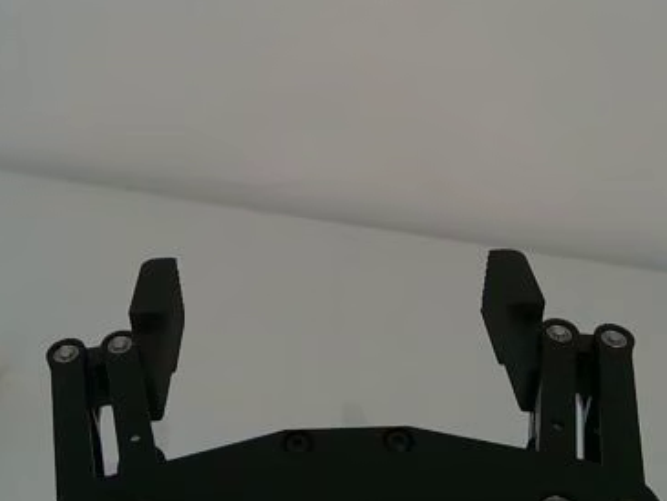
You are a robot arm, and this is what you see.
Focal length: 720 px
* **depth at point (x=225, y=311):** 13.6 inches
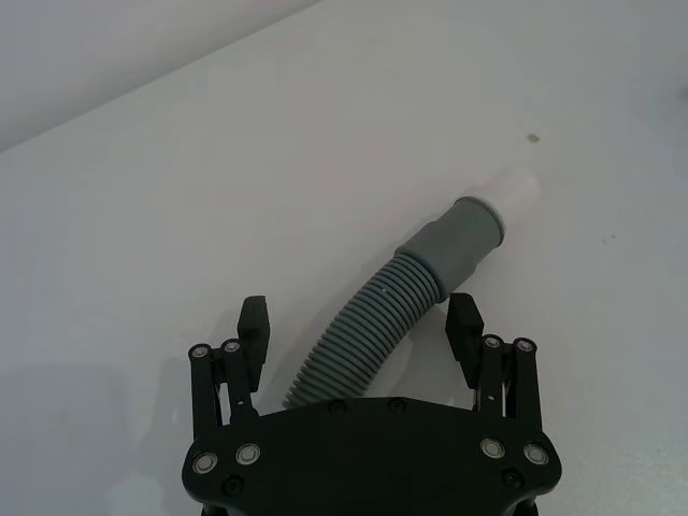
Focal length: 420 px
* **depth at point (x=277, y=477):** 4.0 inches
